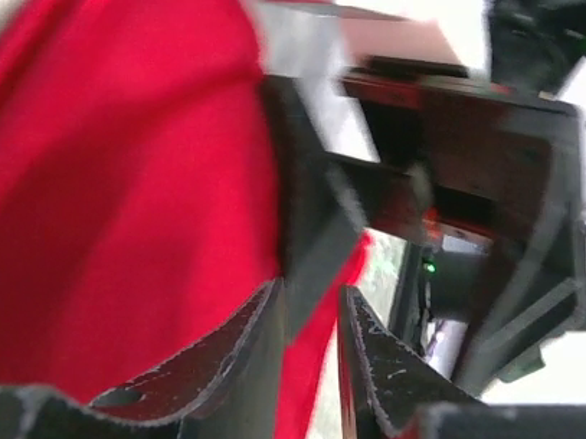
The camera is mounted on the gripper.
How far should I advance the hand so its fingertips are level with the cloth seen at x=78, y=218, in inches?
0.8
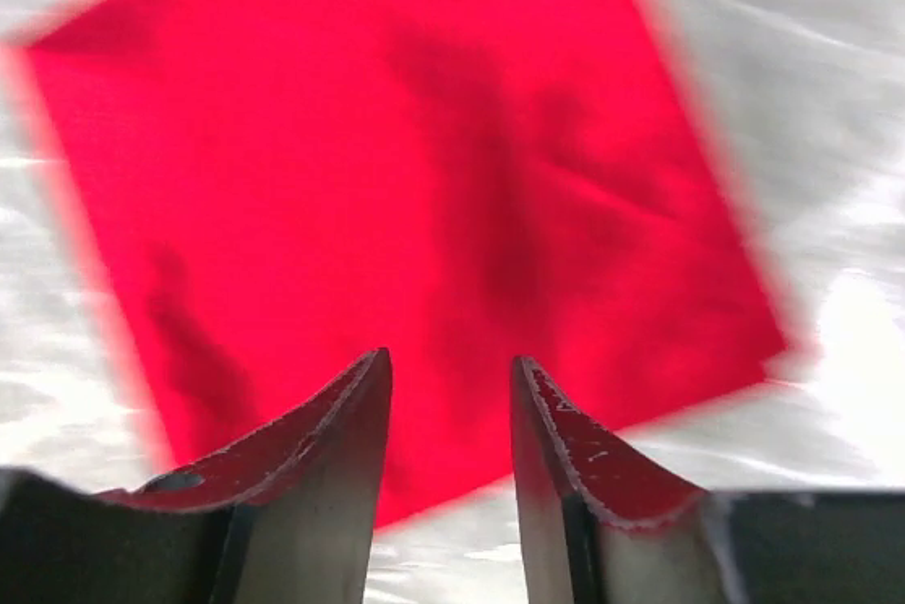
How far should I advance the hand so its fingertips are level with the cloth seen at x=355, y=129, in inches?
4.4
